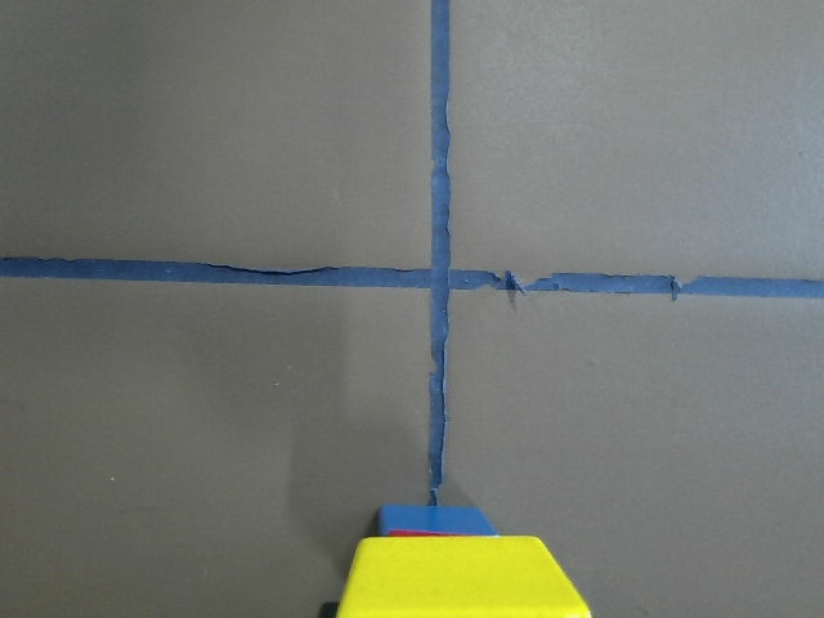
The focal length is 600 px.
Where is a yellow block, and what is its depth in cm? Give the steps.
Location: (402, 576)
Edges: (349, 576), (567, 576)
Size in the image = 567 − 349 = 218 px
Real size ≈ 5.4 cm
Distance from the camera = focal length × real size ÷ size in the image = 600 × 5.4 ÷ 218 = 14.9 cm
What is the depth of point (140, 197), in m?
0.299
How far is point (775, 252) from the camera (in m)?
0.329
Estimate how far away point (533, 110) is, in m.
0.322
